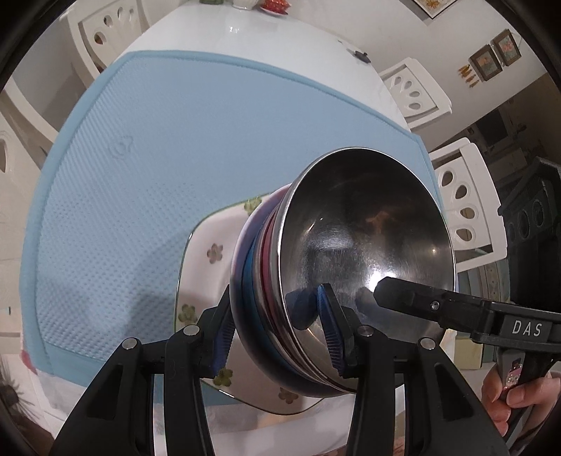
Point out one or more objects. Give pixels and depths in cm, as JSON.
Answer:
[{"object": "flowered plate", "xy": [207, 253], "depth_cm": 14.1}]

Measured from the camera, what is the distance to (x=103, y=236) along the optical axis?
152mm

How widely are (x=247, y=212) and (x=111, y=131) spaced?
20.1cm

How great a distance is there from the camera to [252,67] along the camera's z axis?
0.289 meters

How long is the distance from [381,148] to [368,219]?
0.970 feet

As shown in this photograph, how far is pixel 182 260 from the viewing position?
13.6cm

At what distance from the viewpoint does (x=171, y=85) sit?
220mm

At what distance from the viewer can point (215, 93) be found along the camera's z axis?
244 millimetres

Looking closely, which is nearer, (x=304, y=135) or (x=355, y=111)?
(x=304, y=135)

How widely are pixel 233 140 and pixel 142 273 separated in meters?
0.175

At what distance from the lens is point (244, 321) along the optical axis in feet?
0.308

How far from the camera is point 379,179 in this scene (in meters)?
0.133

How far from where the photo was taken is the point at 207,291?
0.135 m

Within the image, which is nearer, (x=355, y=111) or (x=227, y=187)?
(x=227, y=187)

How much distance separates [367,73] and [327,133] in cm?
49.0

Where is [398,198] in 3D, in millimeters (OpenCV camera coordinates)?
(89, -28, 138)

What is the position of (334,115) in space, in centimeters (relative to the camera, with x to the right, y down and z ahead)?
(10.2, -21.3, 32.8)

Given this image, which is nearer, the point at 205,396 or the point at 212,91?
the point at 205,396
